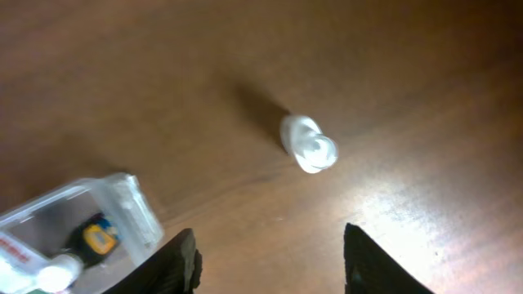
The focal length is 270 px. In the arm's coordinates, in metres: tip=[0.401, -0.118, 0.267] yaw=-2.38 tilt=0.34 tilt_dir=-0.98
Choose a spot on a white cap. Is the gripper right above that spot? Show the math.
White cap: at (57, 276)
Where the gripper would land: (248, 151)
Gap right in the image: about -0.188 m
Gap up in the image: about -0.110 m
Image right, in the arm's axes = (cos(yaw), sin(yaw)) = (cos(-2.38), sin(-2.38)) = (-0.724, -0.690)
Image up, in the arm's axes = (-sin(yaw), cos(yaw)) = (0.690, -0.724)
Move = gap right * image right + gap up * image up = -0.188 * (-0.724, -0.690) + (-0.110) * (0.690, -0.724) = (0.060, 0.209) m
New position = tip + move = (0.401, -0.118) + (0.060, 0.209) = (0.461, 0.091) m
Distance to move = sqrt(0.060^2 + 0.209^2) = 0.217 m
Lined up (within 0.02 m)? 0.217 >= 0.02, so no
